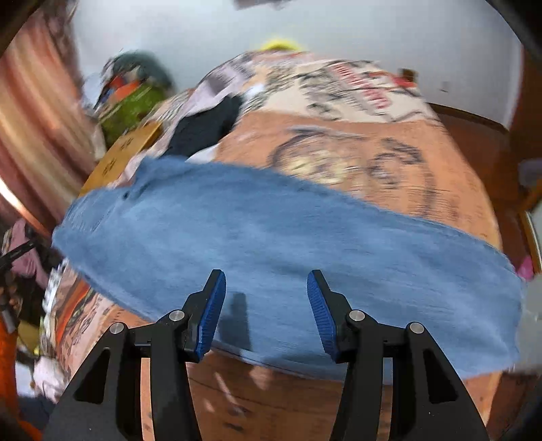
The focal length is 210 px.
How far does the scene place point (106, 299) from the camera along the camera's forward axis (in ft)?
0.530

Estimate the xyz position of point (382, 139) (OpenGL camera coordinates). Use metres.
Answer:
(0.188, 0.136, -0.274)

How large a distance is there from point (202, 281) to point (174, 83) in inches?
72.09

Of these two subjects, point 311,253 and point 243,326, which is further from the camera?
point 311,253

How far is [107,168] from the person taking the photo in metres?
0.643

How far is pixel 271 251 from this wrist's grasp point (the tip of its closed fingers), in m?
0.040

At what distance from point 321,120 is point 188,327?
36.2cm

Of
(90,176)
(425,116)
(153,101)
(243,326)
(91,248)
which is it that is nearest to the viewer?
(243,326)

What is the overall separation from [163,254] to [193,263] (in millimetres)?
37

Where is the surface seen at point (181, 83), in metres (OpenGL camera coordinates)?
(-0.673, 1.162, -1.333)

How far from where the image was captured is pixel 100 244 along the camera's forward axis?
0.221 meters

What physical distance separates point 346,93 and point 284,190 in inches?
13.21

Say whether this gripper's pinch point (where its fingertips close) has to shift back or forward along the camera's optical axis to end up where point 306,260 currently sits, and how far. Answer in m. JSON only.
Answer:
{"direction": "forward", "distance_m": 0.028}

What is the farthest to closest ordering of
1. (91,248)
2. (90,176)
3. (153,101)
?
(153,101)
(90,176)
(91,248)

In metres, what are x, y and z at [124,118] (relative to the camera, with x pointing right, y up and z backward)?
(-1.035, 0.801, -1.154)

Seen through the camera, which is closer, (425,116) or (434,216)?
(434,216)

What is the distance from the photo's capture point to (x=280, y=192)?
21.0 centimetres

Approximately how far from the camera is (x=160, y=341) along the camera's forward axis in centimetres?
6.0

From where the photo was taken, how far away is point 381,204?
0.718ft

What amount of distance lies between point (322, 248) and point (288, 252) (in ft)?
0.092

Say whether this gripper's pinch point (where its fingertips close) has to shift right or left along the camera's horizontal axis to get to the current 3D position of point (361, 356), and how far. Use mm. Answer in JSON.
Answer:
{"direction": "right", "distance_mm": 31}

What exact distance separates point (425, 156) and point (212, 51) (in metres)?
1.561

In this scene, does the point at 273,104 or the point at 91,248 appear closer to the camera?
the point at 91,248

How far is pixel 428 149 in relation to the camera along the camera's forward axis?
22.8 cm

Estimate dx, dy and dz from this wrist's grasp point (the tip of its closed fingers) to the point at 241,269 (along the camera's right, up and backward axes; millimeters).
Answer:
(-19, 3, -29)

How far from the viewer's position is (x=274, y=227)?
0.183 metres

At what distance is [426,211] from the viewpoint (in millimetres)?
192
